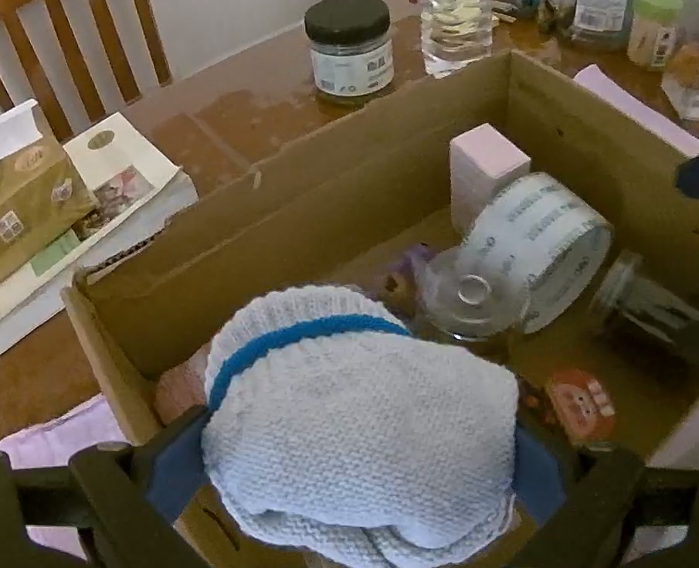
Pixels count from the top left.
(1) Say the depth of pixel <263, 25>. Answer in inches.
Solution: 50.0 in
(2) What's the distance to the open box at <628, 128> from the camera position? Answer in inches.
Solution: 11.2 in
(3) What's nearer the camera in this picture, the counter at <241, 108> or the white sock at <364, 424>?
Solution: The white sock
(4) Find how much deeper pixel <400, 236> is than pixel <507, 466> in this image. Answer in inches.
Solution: 10.2 in
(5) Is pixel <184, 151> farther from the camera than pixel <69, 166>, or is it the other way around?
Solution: Pixel <184, 151>
